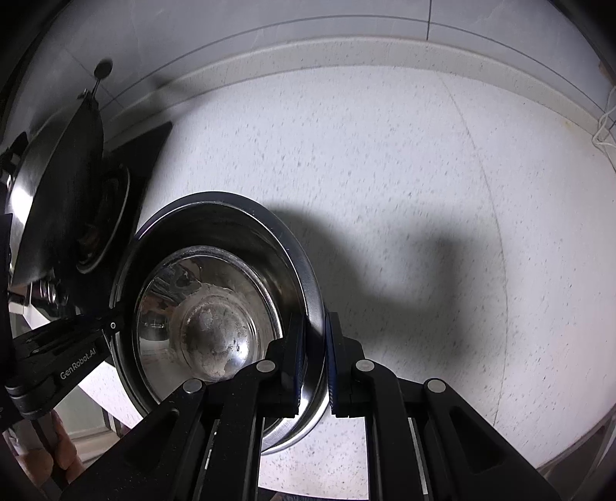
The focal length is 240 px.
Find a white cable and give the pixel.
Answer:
(601, 128)

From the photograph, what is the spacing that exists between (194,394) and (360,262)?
16.5 centimetres

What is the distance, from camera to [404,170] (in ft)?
0.699

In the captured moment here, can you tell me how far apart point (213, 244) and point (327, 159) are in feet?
0.481

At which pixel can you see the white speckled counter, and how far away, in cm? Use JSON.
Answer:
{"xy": [385, 154], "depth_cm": 22.1}

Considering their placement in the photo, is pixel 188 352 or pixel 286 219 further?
pixel 286 219

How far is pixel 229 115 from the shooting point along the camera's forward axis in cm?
27.4

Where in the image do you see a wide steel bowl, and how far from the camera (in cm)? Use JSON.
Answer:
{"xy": [231, 227], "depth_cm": 14.4}

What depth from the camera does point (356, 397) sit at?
0.067 meters

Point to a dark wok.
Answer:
(57, 184)

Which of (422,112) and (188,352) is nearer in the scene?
(188,352)

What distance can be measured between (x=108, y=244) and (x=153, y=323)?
215 mm

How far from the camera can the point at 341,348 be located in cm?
8.9

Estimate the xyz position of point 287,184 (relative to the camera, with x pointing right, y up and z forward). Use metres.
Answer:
(-0.022, 0.077, 0.229)

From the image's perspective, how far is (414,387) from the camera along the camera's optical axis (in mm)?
70

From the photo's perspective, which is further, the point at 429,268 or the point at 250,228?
the point at 429,268

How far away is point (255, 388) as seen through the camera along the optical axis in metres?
0.066

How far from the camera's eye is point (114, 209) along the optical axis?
0.264m

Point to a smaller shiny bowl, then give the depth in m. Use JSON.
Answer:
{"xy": [207, 320], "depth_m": 0.156}

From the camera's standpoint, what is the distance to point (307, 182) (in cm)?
22.6

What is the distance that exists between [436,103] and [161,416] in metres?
0.378

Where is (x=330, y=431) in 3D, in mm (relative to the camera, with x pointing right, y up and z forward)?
(18, -148, 167)
